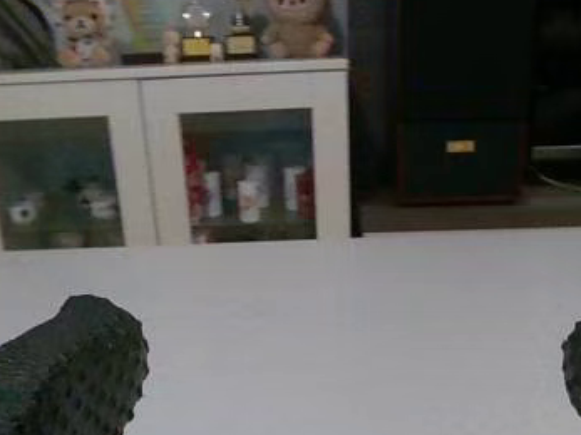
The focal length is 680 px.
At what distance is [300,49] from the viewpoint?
1.313 m

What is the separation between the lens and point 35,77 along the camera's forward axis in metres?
1.112

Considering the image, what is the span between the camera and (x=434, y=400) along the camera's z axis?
0.380 meters

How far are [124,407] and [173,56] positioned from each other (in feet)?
4.190

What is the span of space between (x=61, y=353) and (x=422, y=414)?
0.318m

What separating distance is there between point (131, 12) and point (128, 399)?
1.332 metres

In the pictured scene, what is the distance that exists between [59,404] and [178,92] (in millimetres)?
1062

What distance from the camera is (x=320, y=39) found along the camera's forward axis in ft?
4.309

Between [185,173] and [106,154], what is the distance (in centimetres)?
13.5

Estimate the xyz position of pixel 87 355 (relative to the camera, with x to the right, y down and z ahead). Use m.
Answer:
(-0.025, 0.017, 0.084)

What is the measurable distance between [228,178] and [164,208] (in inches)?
4.67

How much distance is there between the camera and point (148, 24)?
133.5cm

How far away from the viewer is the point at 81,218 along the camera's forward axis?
3.911 ft

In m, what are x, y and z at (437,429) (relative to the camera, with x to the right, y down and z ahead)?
(0.079, 0.114, 0.353)

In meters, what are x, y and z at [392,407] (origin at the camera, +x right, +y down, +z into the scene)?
(0.058, 0.109, 0.377)

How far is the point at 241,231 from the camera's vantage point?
1184 mm

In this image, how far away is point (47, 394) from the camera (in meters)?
0.073

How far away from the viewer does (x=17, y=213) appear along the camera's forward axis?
119.4 centimetres
